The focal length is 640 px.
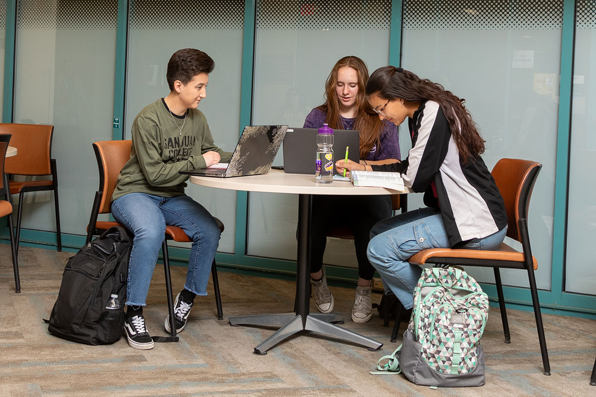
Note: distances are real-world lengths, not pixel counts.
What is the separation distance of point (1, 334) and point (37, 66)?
99.7 inches

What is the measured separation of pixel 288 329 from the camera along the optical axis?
279cm

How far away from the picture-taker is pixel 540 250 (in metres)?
3.55

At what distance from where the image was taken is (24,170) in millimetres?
4457

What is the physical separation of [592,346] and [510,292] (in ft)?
2.29

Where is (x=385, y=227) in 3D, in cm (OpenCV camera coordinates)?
(39, 13, 285)

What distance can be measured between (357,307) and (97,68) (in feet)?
8.49

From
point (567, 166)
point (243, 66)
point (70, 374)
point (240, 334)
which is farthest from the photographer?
point (243, 66)

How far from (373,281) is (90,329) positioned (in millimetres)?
1470

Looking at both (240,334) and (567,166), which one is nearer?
(240,334)

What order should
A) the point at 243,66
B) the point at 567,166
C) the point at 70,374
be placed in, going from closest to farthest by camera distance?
the point at 70,374, the point at 567,166, the point at 243,66

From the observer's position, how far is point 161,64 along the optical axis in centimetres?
432

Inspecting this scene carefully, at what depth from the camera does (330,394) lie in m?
2.24

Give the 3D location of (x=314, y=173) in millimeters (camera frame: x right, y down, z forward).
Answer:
(76, -114, 2916)

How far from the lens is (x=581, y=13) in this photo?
134 inches

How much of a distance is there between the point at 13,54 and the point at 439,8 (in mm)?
3043

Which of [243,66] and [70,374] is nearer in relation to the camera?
[70,374]

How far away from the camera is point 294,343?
2.78 metres

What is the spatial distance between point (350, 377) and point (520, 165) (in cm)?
114

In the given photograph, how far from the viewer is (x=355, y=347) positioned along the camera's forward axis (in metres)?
2.77

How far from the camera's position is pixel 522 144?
140 inches

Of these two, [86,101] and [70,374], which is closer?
[70,374]

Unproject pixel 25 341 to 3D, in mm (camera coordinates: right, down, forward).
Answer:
(-1131, 592, 2654)
